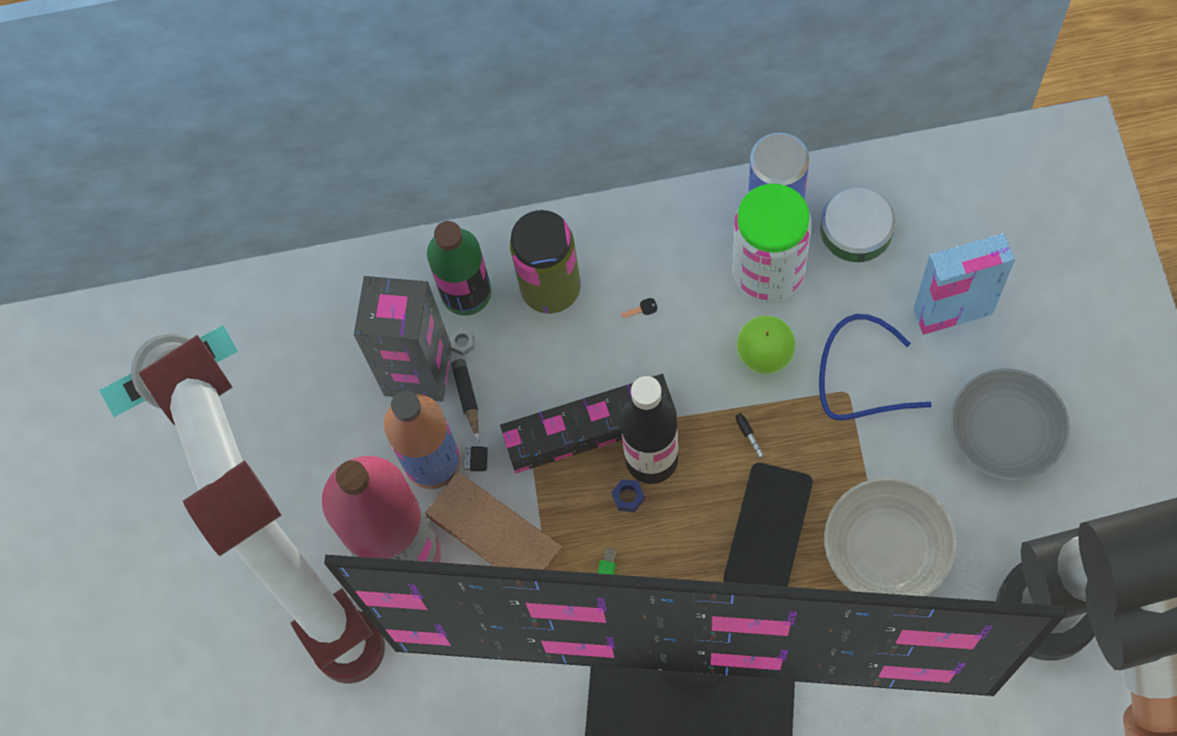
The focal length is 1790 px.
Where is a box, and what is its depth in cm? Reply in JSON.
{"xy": [569, 428], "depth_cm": 199.7}
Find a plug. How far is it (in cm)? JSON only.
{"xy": [475, 458], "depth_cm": 202.5}
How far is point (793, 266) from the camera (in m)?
1.990
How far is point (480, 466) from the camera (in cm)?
202.1
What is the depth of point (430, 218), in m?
2.497
